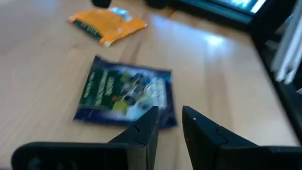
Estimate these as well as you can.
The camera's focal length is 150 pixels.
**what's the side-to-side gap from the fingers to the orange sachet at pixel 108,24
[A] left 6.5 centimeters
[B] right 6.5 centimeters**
A

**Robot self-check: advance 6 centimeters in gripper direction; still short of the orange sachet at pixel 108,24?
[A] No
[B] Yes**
B

